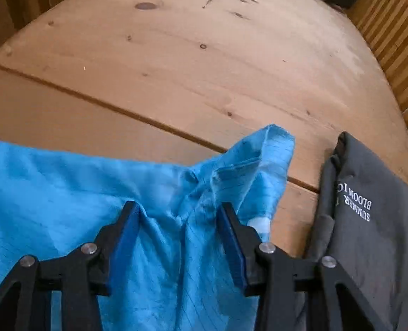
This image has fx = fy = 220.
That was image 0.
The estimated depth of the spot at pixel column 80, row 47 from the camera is 17.0 cm.
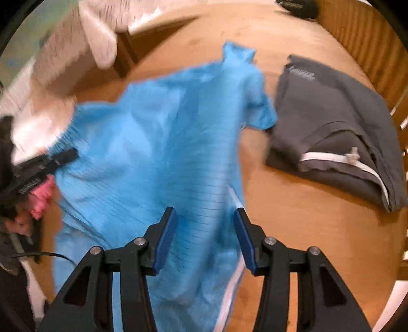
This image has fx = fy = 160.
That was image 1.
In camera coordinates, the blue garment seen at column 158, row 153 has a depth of 19.0 cm.
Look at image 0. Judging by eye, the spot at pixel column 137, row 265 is 10.6 cm from the camera.
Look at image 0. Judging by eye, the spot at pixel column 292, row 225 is 14.9 cm from the camera.
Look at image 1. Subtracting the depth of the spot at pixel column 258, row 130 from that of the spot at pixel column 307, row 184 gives -3.7 cm.
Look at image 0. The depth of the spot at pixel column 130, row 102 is 15.6 cm.
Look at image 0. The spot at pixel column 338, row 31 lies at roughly 40.9 cm from the camera.
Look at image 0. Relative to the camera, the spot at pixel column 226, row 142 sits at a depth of 16.3 cm.
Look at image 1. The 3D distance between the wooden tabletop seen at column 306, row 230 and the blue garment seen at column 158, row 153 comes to 21.0 cm.
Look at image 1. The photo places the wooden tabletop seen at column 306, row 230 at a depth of 15.5 cm.
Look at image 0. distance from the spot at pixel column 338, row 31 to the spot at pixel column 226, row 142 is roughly 53.9 cm
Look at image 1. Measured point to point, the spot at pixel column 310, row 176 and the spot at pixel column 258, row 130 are 9.9 cm apart.
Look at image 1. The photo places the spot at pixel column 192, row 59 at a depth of 31.4 cm.
